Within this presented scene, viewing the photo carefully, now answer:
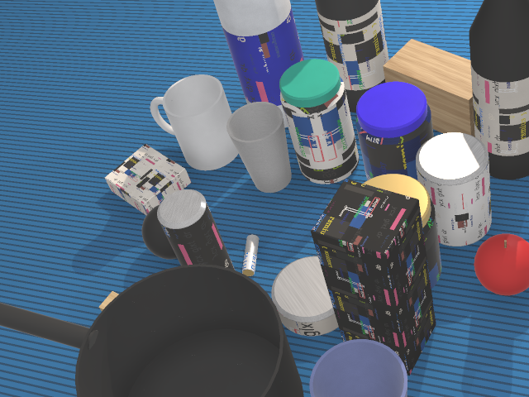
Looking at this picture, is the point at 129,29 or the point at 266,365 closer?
the point at 266,365

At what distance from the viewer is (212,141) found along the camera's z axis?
42.00 inches

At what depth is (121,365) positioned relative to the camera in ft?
2.896

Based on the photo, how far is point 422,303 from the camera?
0.822 m

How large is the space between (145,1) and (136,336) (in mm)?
689

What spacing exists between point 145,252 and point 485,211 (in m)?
0.403

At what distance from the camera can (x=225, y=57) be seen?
125.0cm

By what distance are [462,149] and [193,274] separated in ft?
0.999

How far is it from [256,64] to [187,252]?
0.274 metres

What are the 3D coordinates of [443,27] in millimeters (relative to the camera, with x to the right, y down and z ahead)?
(248, -237, 1184)

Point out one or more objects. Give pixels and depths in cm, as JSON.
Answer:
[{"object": "mug", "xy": [201, 128], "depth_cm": 104.8}, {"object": "box", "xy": [377, 268], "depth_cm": 72.5}]

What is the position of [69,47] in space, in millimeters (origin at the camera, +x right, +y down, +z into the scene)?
(-309, -240, 1357)

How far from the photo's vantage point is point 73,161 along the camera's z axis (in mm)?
1174

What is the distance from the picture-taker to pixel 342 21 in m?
1.002

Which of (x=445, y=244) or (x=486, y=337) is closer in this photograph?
(x=486, y=337)

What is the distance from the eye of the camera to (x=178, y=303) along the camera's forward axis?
0.893 metres

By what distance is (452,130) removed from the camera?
1.035 m
